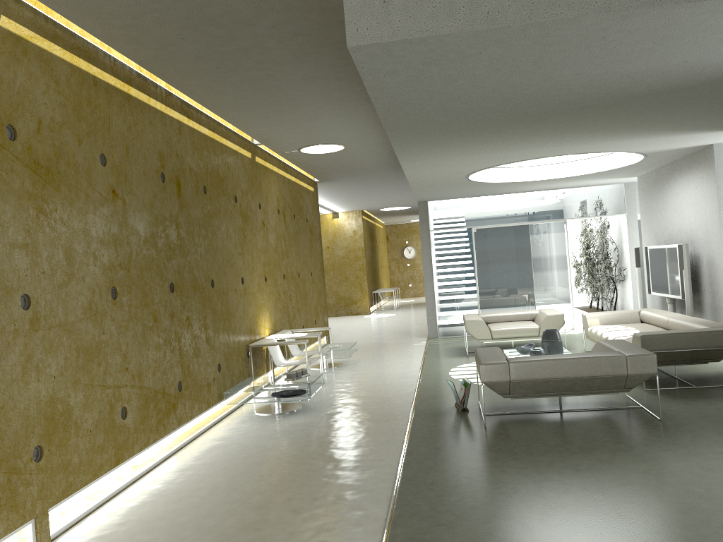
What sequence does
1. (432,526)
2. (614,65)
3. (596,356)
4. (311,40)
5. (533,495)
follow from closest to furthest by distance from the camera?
(432,526) → (533,495) → (614,65) → (311,40) → (596,356)

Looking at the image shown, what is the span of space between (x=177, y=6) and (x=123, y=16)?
1.30 ft

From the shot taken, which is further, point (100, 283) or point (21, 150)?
point (100, 283)

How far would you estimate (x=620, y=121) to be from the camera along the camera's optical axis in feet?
19.8

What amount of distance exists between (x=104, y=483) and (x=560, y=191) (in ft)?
32.5

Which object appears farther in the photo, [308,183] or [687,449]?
[308,183]

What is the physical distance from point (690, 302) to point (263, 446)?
601 cm

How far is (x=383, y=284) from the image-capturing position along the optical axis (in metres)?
24.9

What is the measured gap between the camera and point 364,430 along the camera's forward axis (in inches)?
226

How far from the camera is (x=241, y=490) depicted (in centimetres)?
441

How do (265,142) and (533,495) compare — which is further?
(265,142)

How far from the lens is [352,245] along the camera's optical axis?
64.8ft

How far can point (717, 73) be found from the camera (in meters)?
4.57

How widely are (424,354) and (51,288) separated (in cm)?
704

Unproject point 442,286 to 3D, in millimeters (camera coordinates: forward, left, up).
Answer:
(12324, -1591, -313)

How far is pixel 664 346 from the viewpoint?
21.0 feet

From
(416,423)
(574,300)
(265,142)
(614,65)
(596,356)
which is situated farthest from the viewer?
(574,300)

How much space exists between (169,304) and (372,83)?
2.77 metres

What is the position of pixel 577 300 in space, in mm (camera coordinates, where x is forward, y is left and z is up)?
(16863, -5828, -789)

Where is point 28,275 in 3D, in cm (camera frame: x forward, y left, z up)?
(373, 199, -3)

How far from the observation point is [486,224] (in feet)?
40.0

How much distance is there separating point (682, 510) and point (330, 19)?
388 cm

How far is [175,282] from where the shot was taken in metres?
5.75
